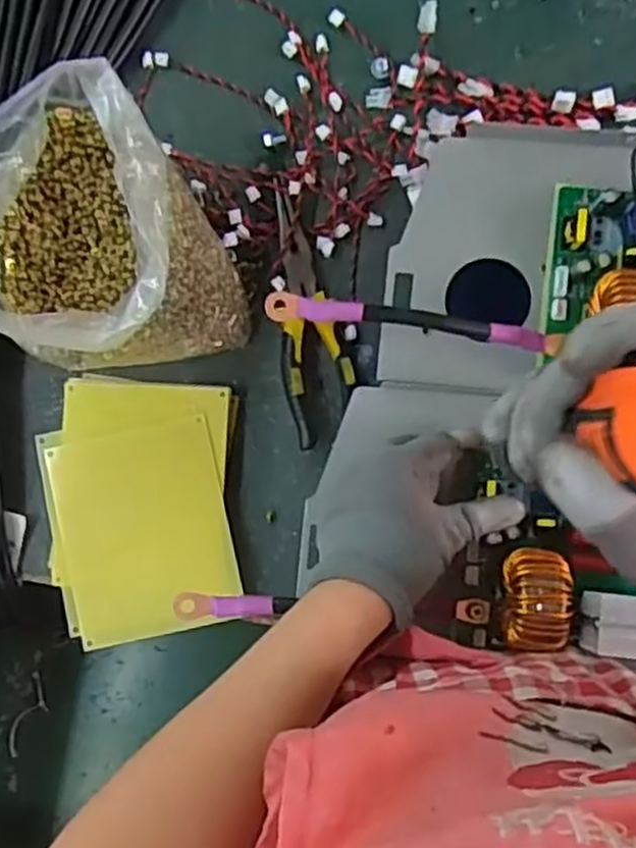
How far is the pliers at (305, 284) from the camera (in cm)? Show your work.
Edge pixels: (278, 187), (310, 449)
Real size across the view ≈ 19.7 cm
Apparent size = √((310 - 278)² + (449 - 187)²) = 264 px
Focal length ≈ 800 px
Depth = focal length × real size / apparent size = 800 × 19.7 / 264 = 59.7 cm
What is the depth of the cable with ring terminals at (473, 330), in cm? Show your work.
Edge pixels: (263, 306), (563, 340)
Real size across the view ≈ 18.4 cm
Apparent size = √((563 - 263)² + (340 - 306)²) = 302 px
Depth = focal length × real size / apparent size = 800 × 18.4 / 302 = 48.7 cm
